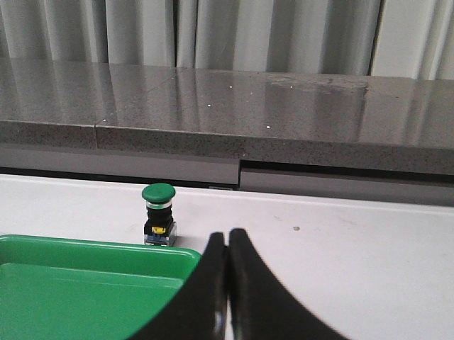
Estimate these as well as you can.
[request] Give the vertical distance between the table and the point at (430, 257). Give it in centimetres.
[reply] roughly 0.0 centimetres
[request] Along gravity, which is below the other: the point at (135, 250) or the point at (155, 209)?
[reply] the point at (135, 250)
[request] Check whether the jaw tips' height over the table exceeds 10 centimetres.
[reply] yes
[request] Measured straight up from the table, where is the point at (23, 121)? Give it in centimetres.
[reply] roughly 9.7 centimetres
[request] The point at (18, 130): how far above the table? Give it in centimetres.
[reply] roughly 8.3 centimetres
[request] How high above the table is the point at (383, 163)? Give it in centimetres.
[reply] roughly 6.7 centimetres
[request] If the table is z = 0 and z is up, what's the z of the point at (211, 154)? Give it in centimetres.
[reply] roughly 6.2 centimetres
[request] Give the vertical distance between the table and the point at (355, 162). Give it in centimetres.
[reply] roughly 6.7 centimetres
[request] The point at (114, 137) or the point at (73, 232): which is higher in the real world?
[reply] the point at (114, 137)
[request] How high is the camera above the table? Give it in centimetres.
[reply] roughly 27.5 centimetres
